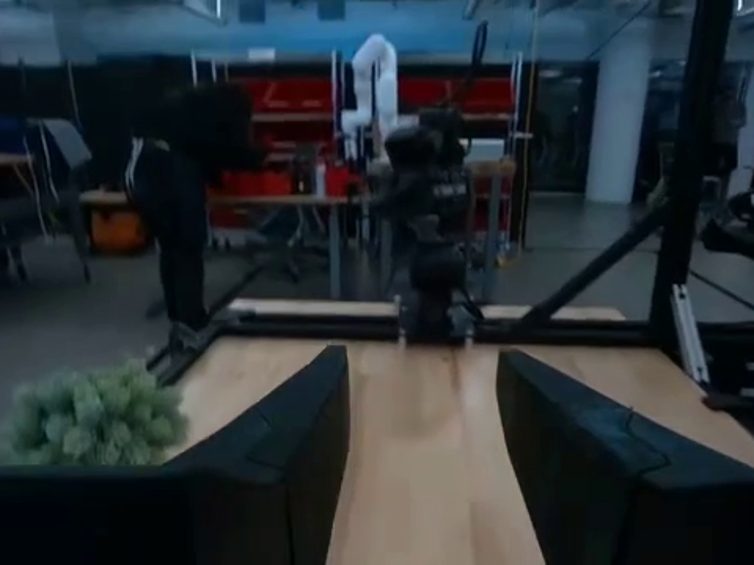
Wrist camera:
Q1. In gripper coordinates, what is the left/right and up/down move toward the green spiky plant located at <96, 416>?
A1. 241 mm left / 176 mm down

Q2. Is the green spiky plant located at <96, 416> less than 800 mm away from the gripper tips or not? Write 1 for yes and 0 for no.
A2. 1

